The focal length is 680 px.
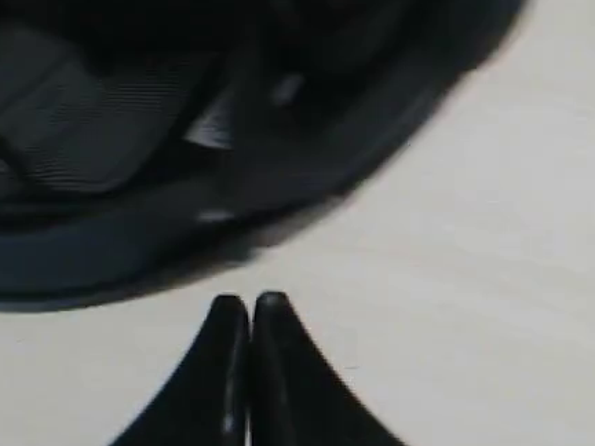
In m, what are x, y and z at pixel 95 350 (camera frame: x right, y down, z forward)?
(-0.085, 0.053, 0.287)

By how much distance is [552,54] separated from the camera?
0.996ft

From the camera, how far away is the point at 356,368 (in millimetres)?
295

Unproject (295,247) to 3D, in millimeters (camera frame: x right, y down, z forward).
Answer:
(-1, 10, 294)

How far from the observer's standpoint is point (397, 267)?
0.974 feet

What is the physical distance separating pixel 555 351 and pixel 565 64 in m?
0.12

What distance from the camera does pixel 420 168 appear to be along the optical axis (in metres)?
0.30

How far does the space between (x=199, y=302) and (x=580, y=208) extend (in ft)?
0.55

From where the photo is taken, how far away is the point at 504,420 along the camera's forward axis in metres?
0.30

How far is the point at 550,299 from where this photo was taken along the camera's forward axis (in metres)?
0.30

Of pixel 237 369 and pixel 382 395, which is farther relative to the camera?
pixel 382 395

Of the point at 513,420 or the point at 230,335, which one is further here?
the point at 513,420

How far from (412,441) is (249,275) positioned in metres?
0.10

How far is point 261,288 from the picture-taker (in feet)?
0.96

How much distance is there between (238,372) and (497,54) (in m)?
0.25

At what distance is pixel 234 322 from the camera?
10.5 cm

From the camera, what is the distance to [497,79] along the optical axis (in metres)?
0.30

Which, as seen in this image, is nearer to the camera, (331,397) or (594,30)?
(331,397)

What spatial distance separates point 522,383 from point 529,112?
11.5 cm

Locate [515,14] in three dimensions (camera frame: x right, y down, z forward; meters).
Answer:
(0.096, -0.092, 0.300)

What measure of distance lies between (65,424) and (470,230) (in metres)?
0.19
